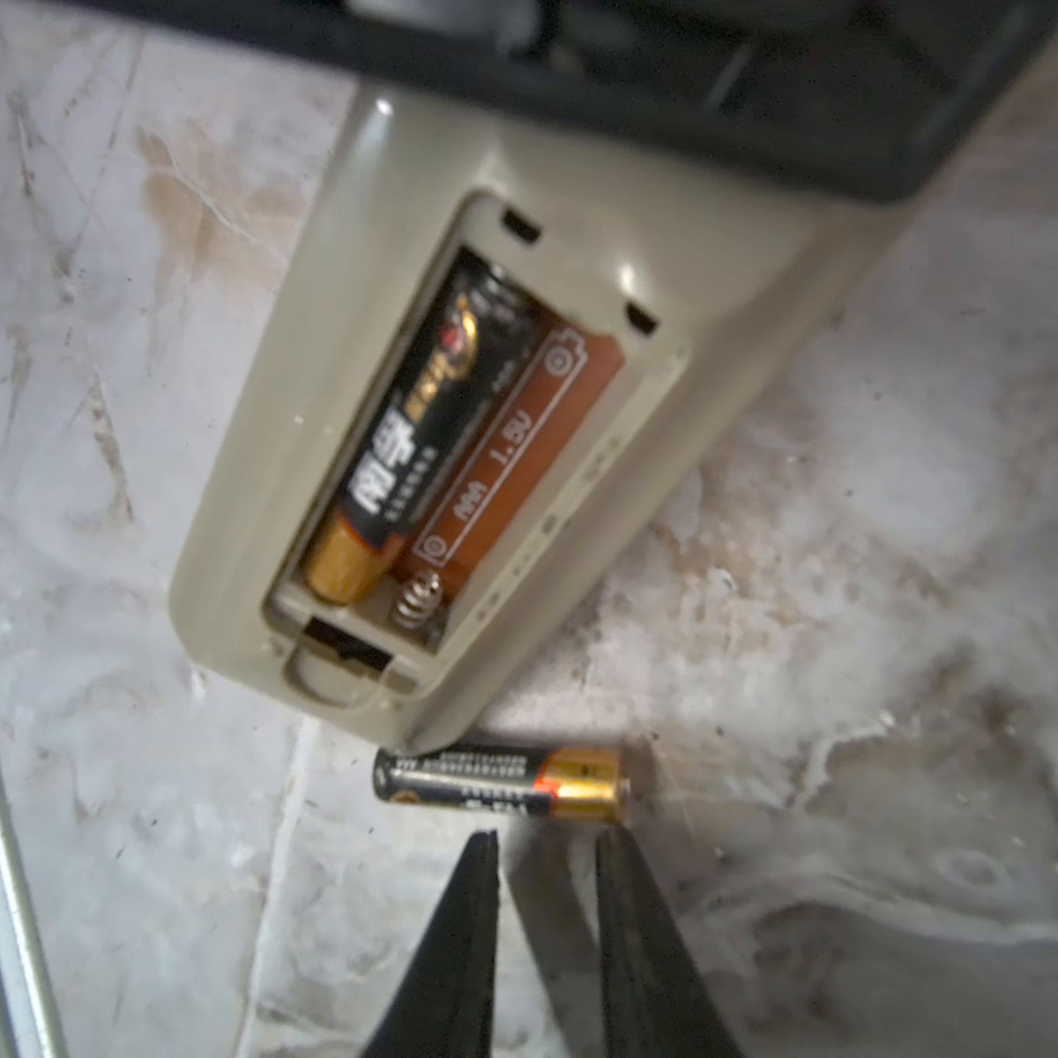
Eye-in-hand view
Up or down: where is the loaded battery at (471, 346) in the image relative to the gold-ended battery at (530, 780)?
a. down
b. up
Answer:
b
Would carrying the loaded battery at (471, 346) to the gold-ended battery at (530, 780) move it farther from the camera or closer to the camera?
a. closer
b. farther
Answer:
b
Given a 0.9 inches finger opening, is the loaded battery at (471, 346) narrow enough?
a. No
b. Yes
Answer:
b
